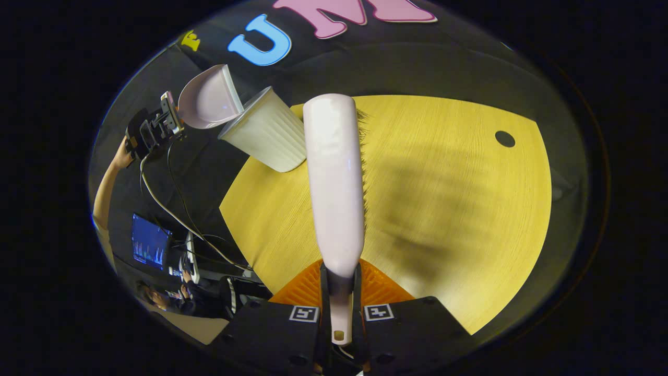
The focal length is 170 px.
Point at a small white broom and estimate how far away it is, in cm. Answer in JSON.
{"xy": [334, 183], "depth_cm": 10.0}
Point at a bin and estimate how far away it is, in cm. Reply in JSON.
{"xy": [265, 131], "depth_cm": 41.0}
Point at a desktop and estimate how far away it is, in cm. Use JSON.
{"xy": [460, 209], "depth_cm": 23.9}
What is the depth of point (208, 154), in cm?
85.6
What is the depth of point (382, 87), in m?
0.45
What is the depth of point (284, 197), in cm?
49.2
